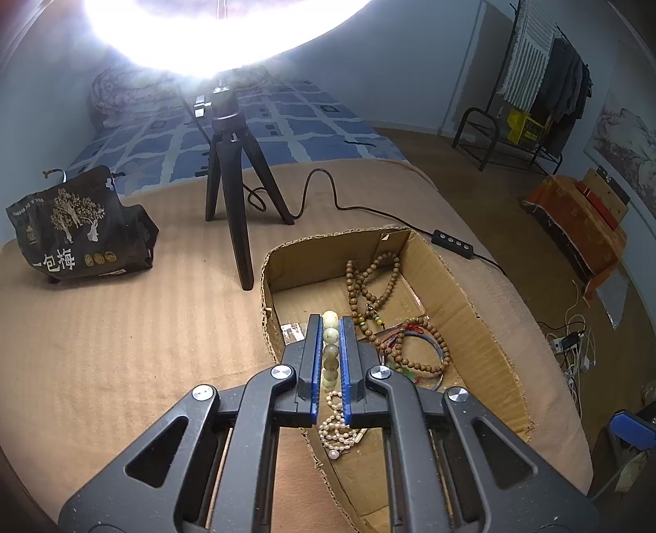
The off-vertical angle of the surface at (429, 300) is 9 degrees.
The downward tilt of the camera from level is 50 degrees.
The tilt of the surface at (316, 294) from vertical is 88 degrees.
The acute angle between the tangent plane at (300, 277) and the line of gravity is 7 degrees.
